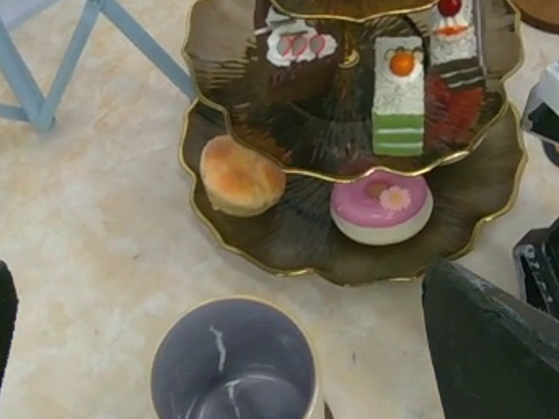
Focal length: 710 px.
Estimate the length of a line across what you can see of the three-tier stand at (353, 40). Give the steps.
Actual size ≈ 20.1 cm
Edges: (188, 40), (520, 40)
Size in pixels = 520 − 188 = 332 px
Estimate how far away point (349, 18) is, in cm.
29.7
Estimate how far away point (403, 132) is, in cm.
38.6
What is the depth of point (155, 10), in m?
0.690
